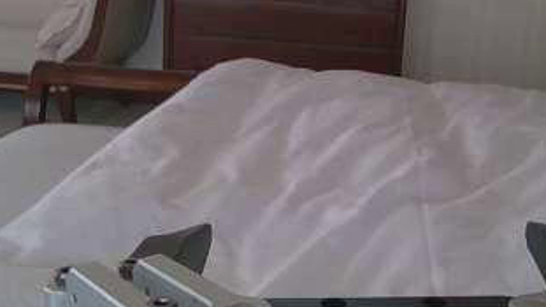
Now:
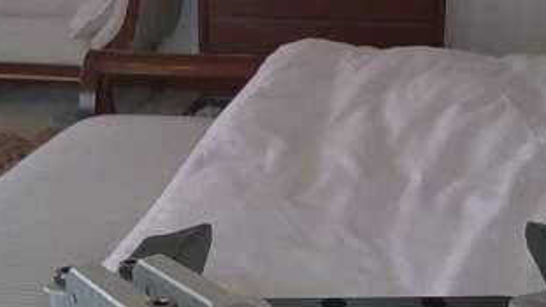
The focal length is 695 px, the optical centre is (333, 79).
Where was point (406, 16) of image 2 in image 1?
[365, 41]
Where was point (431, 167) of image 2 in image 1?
[309, 180]
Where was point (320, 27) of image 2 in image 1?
[282, 48]
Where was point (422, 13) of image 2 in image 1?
[381, 39]
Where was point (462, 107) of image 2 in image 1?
[363, 128]
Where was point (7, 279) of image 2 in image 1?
out of view
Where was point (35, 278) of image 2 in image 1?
out of view
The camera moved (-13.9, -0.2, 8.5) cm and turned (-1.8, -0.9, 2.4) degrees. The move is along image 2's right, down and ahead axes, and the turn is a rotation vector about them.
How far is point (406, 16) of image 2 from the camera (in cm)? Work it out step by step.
In image 1: (365, 41)
Lens distortion: small
Corrected for the turn = (365, 41) rotated by (1.8, 0.9, -2.4) degrees = (374, 17)
Shift in x = 374 - 406 = -32 px
Pixels from centre = 374 - 333 = 41 px
Depth = (focal length * move right - pixels from centre * move ahead) / shift = (695 * (-13.9) - 41 * 8.5) / (-32) = (-9660.5 - 348.5) / (-32) = -10009 / (-32) = 312.8 cm
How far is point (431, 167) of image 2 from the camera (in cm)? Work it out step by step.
In image 1: (309, 180)
Lens distortion: small
Corrected for the turn = (309, 180) rotated by (1.8, 0.9, -2.4) degrees = (324, 158)
Shift in x = 324 - 431 = -107 px
Pixels from centre = 324 - 333 = -9 px
Depth = (focal length * move right - pixels from centre * move ahead) / shift = (695 * (-13.9) - (-9) * 8.5) / (-107) = (-9660.5 - (-76.5)) / (-107) = -9584 / (-107) = 89.6 cm
